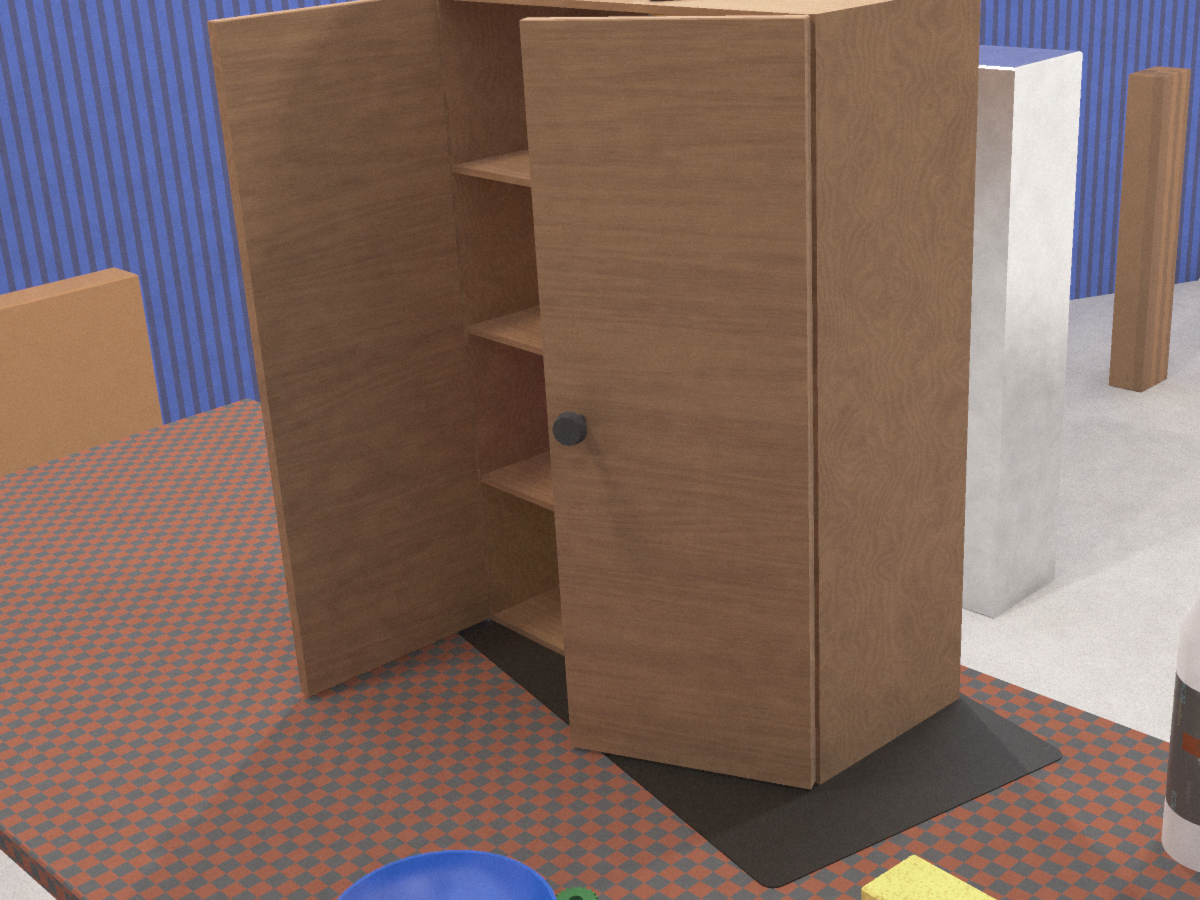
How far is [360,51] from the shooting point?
138.6 centimetres

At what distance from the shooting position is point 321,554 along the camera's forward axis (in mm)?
1487

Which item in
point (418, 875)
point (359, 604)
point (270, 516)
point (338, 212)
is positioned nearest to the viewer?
point (418, 875)

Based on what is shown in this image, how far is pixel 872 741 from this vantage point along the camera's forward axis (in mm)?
1377

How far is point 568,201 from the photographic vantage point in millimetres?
1221

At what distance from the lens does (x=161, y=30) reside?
168.97 inches

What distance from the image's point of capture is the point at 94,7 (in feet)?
13.855

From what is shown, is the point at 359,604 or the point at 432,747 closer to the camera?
the point at 432,747

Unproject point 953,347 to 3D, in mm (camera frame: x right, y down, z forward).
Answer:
(290, -84, 1318)

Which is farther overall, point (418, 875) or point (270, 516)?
point (270, 516)

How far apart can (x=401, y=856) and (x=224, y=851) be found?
0.482 feet

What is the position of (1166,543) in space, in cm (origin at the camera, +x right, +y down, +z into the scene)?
(129.1, 21.3, 366.2)

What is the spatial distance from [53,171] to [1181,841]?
3.803 meters

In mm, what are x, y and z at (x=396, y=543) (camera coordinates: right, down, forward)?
(-195, 90, 1543)

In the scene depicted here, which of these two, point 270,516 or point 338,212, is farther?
point 270,516

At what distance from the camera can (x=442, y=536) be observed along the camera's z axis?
5.181 ft

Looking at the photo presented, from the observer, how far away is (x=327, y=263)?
1415 mm

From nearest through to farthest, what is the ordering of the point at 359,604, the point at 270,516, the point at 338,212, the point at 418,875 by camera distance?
the point at 418,875 < the point at 338,212 < the point at 359,604 < the point at 270,516

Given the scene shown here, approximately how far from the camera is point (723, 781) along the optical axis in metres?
1.352

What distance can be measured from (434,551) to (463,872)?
0.433m

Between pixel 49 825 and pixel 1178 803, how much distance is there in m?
0.908

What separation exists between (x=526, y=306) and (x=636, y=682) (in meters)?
0.415

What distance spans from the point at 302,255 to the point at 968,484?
2.183 meters
